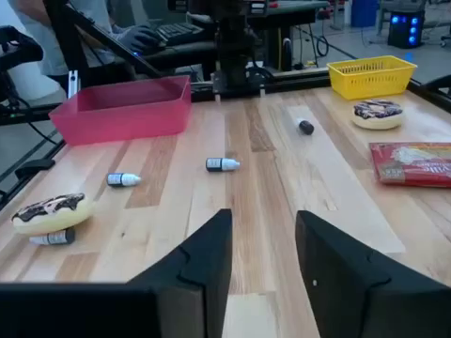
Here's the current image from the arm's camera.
If a laser pointer held at the red food packet @ [427, 164] put its dot on the donut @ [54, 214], in which direction across the image was it shining, right or left?
Answer: left
To shift the view from the donut toward the red food packet @ [427, 164], should the camera pan left or right?
Answer: right
